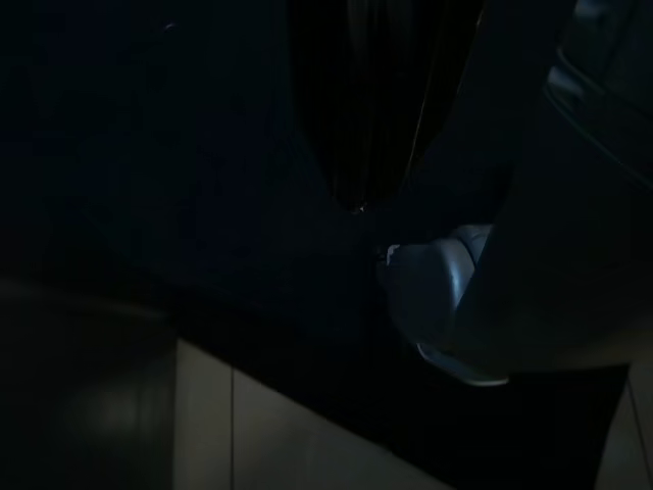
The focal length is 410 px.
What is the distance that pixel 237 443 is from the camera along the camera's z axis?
69.0cm

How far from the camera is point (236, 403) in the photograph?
703 mm

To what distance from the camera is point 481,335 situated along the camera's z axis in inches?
9.38

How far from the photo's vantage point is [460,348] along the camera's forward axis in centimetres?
26.9

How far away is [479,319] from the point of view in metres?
0.23

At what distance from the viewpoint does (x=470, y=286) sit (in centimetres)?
23.1
